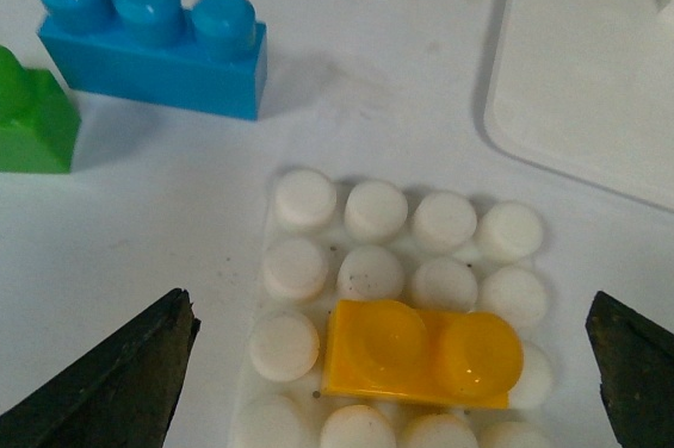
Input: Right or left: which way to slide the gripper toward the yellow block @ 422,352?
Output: Right
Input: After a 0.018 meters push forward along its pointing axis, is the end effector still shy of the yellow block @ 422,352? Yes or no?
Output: Yes
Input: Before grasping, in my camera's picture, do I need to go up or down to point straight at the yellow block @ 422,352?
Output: Down
